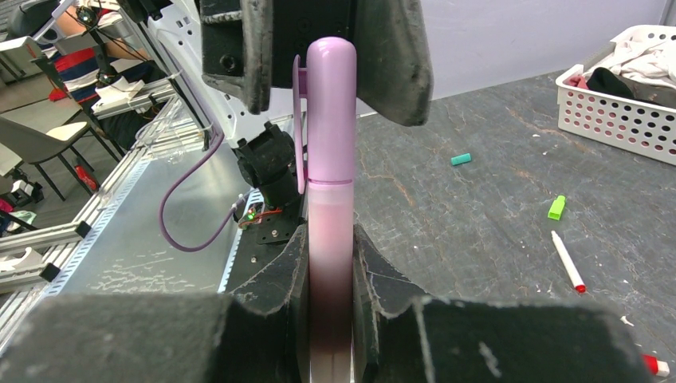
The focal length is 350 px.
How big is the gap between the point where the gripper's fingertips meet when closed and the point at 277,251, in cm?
40.0

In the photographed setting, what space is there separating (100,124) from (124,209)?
875 millimetres

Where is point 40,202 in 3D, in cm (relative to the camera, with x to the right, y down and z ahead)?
(-244.2, 7.9, 281.5)

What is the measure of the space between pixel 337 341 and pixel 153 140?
3.420ft

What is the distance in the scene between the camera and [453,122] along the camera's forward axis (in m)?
0.646

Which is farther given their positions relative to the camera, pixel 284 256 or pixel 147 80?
pixel 147 80

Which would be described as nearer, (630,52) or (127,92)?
(630,52)

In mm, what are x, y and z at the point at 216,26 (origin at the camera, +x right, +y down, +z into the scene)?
(-49, -68, 141)

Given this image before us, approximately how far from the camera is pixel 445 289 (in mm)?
413

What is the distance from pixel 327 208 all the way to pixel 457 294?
1.161 feet

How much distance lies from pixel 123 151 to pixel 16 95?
196.31 inches

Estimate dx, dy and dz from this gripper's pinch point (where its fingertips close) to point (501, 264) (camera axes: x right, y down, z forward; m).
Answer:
(0.201, 0.070, 0.266)

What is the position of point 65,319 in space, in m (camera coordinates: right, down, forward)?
(-0.026, 0.012, 0.033)

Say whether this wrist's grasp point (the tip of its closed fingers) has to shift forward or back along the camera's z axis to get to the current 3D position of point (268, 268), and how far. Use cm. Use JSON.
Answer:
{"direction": "back", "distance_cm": 5.4}

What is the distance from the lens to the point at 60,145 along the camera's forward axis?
2391 mm

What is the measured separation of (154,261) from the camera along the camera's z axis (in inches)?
23.71

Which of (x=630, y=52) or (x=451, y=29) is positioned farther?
(x=451, y=29)

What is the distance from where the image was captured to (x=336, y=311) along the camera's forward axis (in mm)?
109

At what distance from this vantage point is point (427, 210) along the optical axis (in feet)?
1.675

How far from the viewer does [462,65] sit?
2.455ft

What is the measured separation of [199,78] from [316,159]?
1.398 ft

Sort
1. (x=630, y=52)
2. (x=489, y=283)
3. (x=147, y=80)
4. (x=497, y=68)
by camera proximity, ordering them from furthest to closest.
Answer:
1. (x=147, y=80)
2. (x=497, y=68)
3. (x=630, y=52)
4. (x=489, y=283)

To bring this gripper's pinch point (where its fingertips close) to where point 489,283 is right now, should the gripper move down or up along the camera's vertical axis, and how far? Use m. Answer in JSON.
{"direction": "down", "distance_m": 0.090}

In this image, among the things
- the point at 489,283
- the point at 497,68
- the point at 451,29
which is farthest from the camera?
the point at 497,68

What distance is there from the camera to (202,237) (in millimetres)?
612

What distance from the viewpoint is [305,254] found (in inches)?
4.21

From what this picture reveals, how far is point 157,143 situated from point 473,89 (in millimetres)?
838
